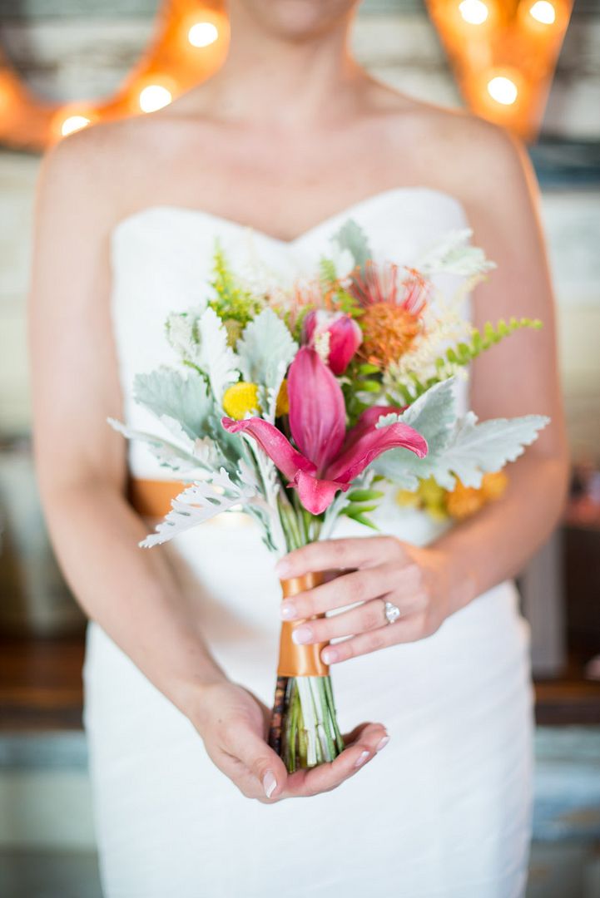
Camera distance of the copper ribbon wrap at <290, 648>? 1017 mm.
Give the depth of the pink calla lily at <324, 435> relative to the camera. 955 mm.
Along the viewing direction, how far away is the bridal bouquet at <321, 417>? 946 mm.
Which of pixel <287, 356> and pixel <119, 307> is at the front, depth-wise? Pixel <287, 356>.
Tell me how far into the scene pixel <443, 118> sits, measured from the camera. 1421 mm.
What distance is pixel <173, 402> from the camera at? 963 mm.
